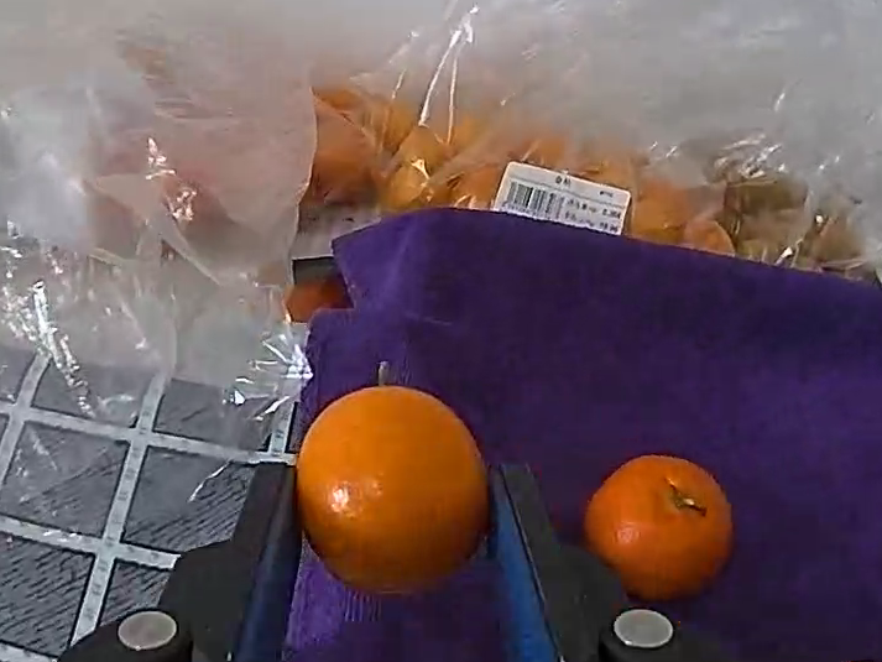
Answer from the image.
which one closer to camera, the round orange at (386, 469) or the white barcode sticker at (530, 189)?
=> The round orange.
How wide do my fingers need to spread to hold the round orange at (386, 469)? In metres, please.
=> 0.029 m.
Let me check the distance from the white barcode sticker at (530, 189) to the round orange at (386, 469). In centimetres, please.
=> 24.3 cm.
